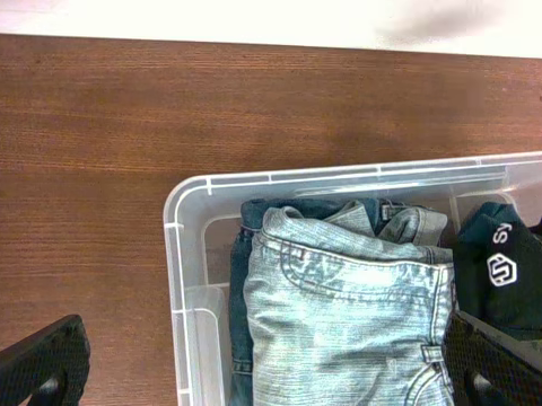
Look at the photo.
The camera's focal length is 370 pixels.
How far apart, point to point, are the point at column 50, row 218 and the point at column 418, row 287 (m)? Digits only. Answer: 0.348
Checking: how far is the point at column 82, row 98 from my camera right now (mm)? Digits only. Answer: 383
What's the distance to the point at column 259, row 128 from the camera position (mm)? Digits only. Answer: 402
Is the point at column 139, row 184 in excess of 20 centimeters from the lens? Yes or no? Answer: yes
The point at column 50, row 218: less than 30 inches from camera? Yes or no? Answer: yes
